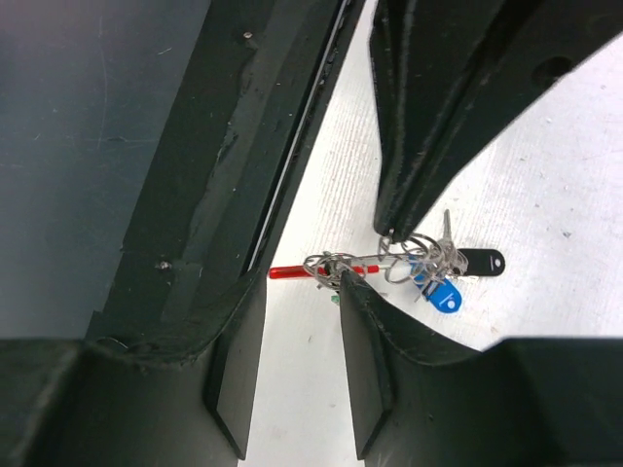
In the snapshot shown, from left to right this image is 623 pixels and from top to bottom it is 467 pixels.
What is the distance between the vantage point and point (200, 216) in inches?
14.59

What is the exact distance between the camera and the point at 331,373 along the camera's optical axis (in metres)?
0.325

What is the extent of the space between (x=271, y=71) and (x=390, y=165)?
0.282m

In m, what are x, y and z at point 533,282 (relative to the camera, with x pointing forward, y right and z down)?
(0.299, 0.176, 0.040)

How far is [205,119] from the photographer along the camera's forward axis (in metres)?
0.381

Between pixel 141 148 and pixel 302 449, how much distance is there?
327 mm

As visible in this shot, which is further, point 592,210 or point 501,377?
point 592,210

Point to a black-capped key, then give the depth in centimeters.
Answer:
[482, 261], 30.3 centimeters

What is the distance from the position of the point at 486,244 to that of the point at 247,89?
0.262 meters

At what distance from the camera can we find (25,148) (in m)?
0.432

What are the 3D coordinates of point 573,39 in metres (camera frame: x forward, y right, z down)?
(0.081, 0.057, -0.041)

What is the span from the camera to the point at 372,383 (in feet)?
0.254

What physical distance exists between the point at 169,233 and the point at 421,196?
0.304 metres

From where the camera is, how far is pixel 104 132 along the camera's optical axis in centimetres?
40.9

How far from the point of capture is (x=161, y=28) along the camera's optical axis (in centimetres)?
40.9

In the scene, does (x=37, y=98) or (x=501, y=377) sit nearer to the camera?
(x=501, y=377)

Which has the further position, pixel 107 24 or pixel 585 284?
pixel 107 24

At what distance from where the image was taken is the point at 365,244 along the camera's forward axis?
33.2 centimetres
